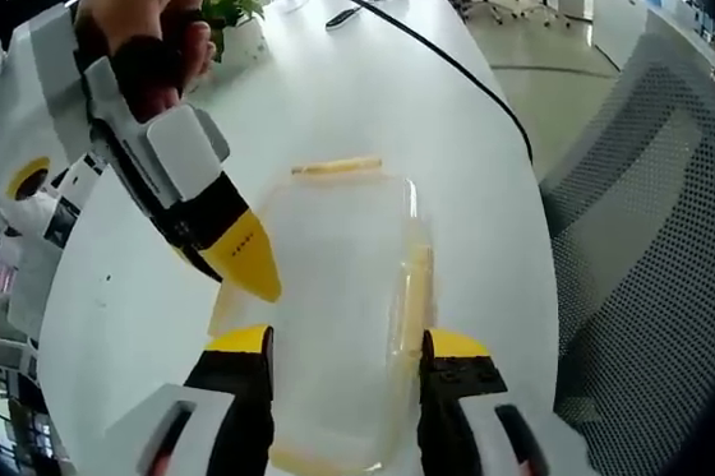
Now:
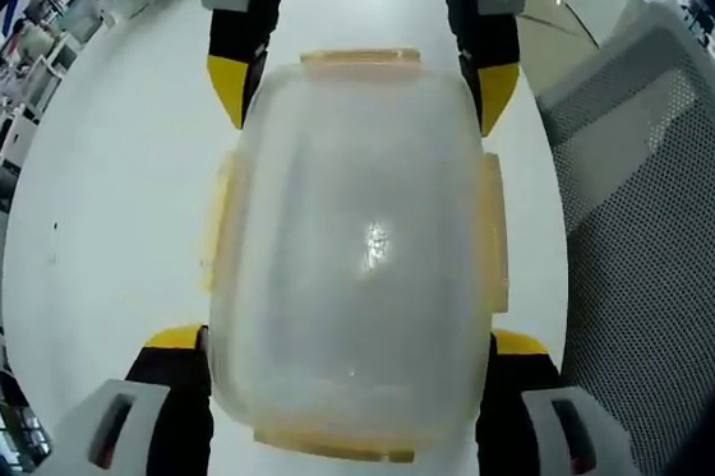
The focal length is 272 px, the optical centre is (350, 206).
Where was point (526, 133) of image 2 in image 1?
[523, 227]
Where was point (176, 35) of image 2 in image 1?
[220, 126]
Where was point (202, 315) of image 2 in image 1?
hidden
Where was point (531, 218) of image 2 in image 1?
[518, 316]
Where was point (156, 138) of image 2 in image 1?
hidden
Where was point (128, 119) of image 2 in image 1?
hidden
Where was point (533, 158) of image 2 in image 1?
[527, 254]
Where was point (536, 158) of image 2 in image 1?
[531, 253]
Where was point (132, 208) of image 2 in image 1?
[176, 282]
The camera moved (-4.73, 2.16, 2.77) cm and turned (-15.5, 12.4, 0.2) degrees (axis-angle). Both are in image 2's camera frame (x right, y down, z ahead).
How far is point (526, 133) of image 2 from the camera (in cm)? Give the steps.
In image 1: (523, 227)
Lens distortion: too large to triangulate
Estimated depth ≈ 18.1 cm
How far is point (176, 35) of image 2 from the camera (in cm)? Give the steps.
In image 1: (220, 126)
Lens distortion: too large to triangulate
Estimated depth ≈ 29.7 cm
